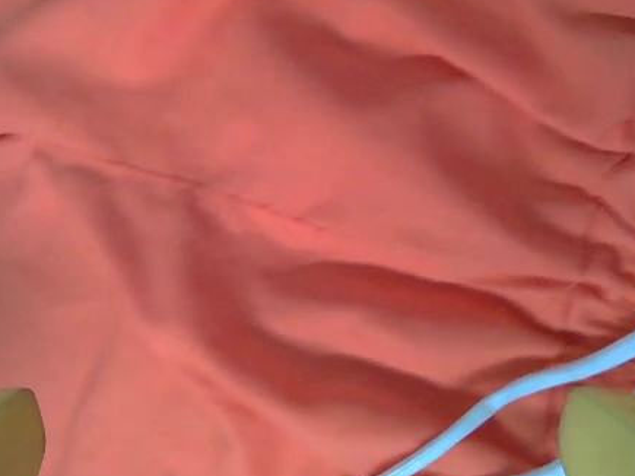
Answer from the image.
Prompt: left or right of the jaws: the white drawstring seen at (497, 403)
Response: Right

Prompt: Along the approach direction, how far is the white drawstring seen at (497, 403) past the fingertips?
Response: About 6.4 centimeters

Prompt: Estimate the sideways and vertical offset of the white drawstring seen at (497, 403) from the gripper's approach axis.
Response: Right 6.2 centimeters, down 6.2 centimeters

